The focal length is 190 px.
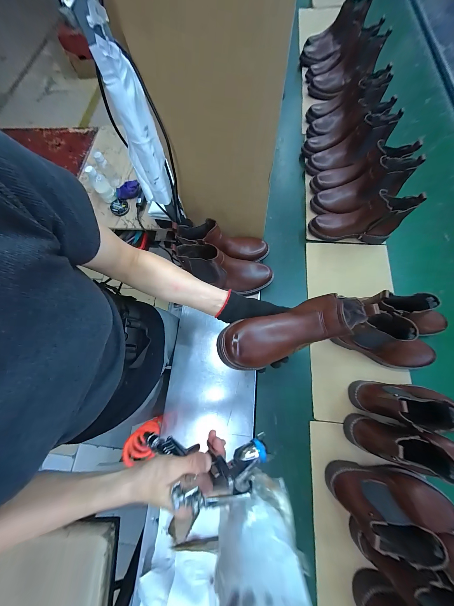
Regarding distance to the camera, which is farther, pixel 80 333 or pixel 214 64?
pixel 214 64

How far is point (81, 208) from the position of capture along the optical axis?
206mm

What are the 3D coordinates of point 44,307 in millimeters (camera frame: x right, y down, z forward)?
(-159, 4, 168)

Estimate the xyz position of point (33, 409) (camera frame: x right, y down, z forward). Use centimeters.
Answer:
(-17.8, 9.8, 17.8)

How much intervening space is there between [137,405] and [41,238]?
0.359 meters

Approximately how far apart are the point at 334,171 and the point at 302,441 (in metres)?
0.848

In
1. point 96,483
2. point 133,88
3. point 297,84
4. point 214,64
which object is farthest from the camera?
point 297,84

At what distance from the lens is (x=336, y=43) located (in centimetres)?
93.5

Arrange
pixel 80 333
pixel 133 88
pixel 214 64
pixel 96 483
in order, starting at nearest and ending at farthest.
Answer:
pixel 80 333, pixel 96 483, pixel 214 64, pixel 133 88

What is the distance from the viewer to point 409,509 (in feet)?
1.130

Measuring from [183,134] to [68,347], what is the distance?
0.453m

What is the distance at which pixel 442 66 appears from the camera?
96.3cm

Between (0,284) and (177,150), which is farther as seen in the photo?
(177,150)

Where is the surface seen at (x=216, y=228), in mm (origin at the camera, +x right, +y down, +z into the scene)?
(-26, -180, 470)

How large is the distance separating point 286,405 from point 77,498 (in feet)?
1.456

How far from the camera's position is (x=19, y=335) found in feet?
0.523

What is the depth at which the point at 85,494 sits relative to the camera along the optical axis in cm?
24.6

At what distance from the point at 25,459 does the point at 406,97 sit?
1560mm

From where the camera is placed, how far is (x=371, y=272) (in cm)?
68.6

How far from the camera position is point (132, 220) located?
78.1 cm

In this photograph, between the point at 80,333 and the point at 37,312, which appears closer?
the point at 37,312

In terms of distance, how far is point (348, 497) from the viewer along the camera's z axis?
37.5 cm

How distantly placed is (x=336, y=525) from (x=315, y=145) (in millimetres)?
1172
